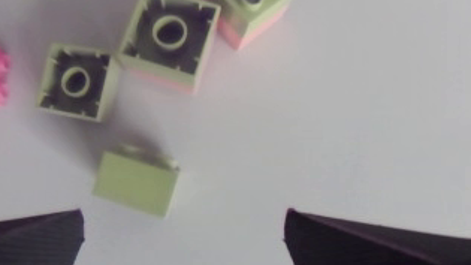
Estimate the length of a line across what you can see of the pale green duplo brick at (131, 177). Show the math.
True span ≈ 3.1 cm
Edge pixels: (100, 167), (173, 190)
Span in pixels = √((173 - 100)² + (190 - 167)²) = 77 px
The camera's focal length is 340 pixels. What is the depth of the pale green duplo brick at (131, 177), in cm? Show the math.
Depth = focal length × true span / span in pixels = 340 × 3.1 / 77 = 13.7 cm
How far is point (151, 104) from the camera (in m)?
0.17
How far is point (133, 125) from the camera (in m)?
0.17
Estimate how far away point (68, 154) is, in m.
0.17
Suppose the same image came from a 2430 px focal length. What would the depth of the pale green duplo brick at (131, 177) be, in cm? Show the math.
Depth = focal length × true span / span in pixels = 2430 × 3.1 / 77 = 97.8 cm
